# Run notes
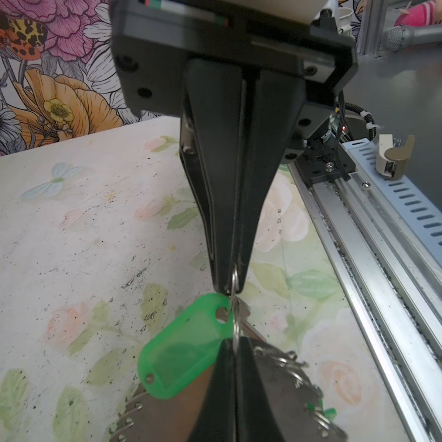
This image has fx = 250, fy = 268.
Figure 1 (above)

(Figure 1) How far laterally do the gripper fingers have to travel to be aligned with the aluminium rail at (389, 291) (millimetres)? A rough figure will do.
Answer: Right 142 mm.
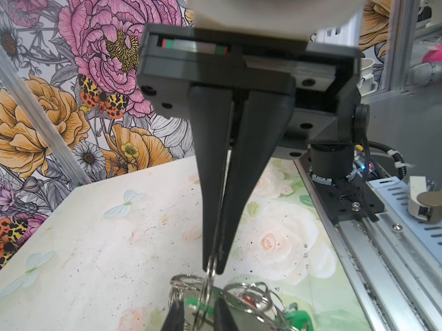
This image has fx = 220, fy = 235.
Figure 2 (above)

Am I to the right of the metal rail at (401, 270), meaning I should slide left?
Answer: Nope.
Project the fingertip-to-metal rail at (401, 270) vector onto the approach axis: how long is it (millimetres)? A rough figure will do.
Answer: 118 mm.
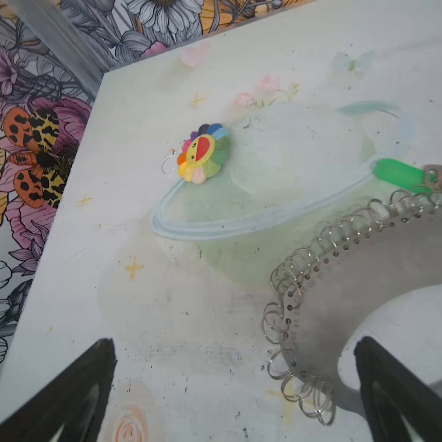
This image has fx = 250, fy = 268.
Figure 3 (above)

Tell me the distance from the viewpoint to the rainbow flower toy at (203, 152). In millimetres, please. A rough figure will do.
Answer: 275 mm.
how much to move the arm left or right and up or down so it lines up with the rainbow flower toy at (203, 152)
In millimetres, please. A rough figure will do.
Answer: Left 33 mm, up 20 mm.
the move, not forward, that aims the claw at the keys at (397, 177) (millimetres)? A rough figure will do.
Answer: Right 140 mm, up 18 mm.
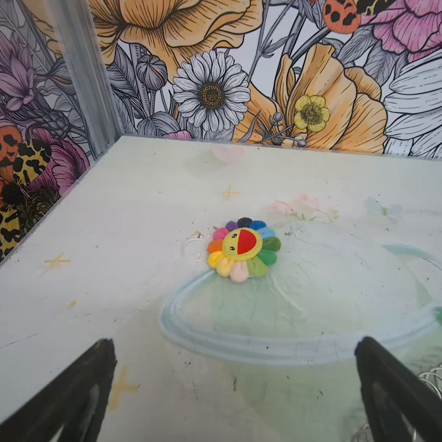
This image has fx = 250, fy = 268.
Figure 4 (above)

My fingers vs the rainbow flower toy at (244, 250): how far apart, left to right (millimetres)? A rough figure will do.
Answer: Right 10 mm.
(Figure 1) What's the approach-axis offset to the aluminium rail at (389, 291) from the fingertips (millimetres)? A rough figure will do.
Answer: 108 mm.
